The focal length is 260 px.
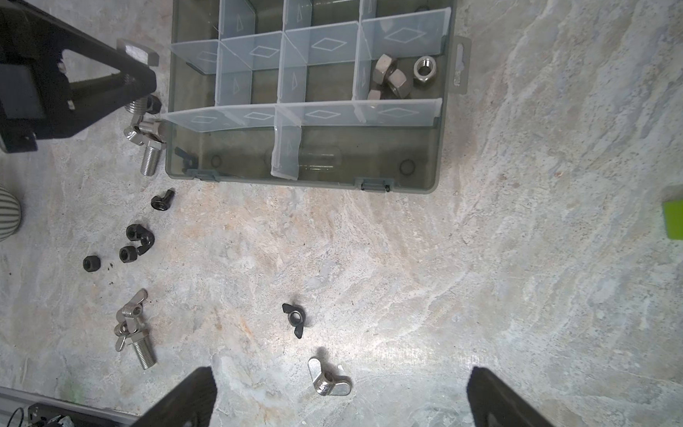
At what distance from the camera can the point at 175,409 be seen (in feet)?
0.226

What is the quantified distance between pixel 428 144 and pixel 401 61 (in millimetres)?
84

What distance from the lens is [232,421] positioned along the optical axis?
322 millimetres

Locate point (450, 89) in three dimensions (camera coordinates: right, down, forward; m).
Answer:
(0.090, -0.094, 0.222)

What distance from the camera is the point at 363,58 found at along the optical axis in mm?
250

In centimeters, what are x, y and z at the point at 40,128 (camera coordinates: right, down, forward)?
(-19.3, -5.1, 17.0)

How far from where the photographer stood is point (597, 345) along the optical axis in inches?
8.65

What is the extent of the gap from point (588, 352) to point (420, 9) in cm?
33.8

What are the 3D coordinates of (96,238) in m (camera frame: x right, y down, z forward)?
(-0.385, 0.037, 0.405)

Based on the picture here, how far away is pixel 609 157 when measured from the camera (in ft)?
0.741

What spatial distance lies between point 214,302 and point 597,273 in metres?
0.412

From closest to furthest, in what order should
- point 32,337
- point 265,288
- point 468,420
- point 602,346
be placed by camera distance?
point 602,346 → point 468,420 → point 265,288 → point 32,337

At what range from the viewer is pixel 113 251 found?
0.394 meters

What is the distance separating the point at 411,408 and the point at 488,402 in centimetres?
23.4

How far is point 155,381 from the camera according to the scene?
0.362 meters

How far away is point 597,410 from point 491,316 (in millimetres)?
109

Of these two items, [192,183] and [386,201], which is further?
[192,183]

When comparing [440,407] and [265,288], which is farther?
[265,288]

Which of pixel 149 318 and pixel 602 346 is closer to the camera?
pixel 602 346

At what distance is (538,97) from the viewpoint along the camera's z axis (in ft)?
0.797

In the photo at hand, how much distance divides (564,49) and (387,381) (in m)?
0.337

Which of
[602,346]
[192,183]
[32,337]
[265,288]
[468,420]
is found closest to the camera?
[602,346]

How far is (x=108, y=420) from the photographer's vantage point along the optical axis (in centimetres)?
38.0
